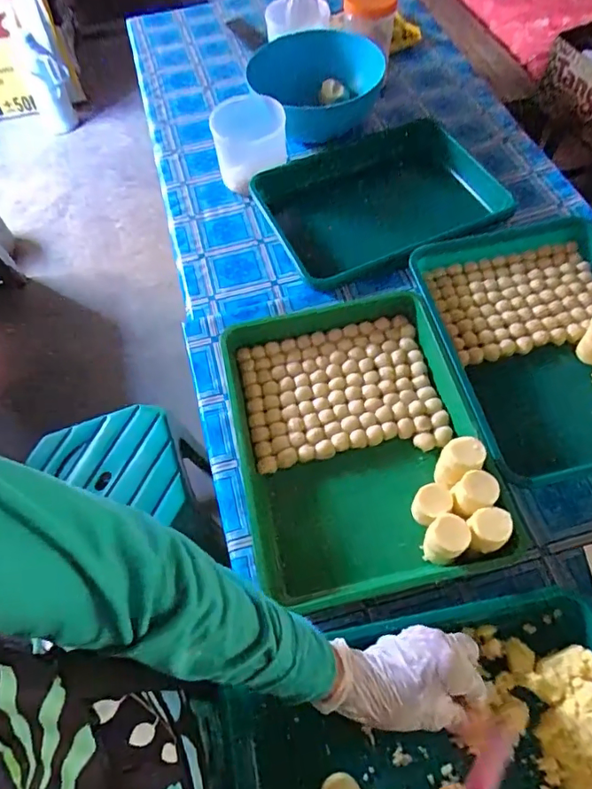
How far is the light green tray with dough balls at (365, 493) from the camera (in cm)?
59.2
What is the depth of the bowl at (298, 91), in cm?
92.8
